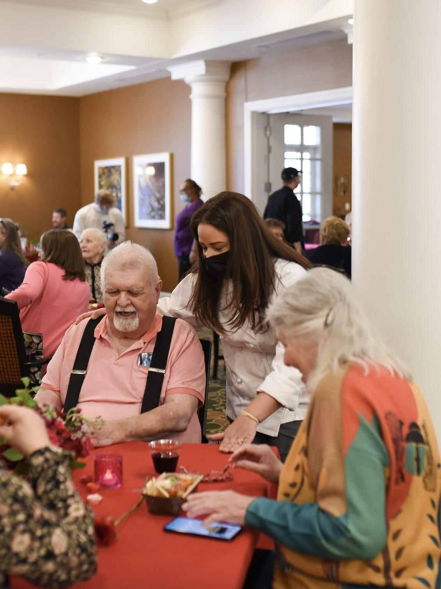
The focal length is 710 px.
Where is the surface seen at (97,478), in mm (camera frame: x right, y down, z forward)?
(-334, 498, 1920)

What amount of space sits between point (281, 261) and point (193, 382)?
553 mm

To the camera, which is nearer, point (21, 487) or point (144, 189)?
point (21, 487)

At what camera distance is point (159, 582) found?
1.39 meters

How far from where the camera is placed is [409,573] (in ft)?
4.75

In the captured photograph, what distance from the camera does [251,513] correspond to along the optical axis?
5.02ft

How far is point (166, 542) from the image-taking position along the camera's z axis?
5.08 feet

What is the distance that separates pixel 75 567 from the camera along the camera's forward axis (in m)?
1.24

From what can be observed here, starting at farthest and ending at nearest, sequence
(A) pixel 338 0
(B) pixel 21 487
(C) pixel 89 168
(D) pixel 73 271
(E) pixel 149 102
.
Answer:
1. (C) pixel 89 168
2. (E) pixel 149 102
3. (A) pixel 338 0
4. (D) pixel 73 271
5. (B) pixel 21 487

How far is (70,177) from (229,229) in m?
11.5

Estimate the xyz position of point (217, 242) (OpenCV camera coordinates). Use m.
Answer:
(-0.01, -0.19, 2.59)

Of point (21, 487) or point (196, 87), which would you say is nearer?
point (21, 487)

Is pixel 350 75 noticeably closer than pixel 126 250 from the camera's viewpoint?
No

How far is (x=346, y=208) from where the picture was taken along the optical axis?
15.0 meters

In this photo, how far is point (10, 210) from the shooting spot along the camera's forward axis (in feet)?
42.3

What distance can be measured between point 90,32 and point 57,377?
6.93 metres

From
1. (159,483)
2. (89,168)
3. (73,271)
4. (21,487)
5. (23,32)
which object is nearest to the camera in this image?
(21,487)

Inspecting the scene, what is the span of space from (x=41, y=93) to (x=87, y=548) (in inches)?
497

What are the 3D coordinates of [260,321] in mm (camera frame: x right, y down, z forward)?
(145, 99, 2568)

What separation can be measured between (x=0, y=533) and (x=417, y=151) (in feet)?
6.99

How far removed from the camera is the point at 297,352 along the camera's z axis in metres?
1.61

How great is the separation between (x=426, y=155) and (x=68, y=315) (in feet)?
8.66

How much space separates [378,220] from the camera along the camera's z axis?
2.83m
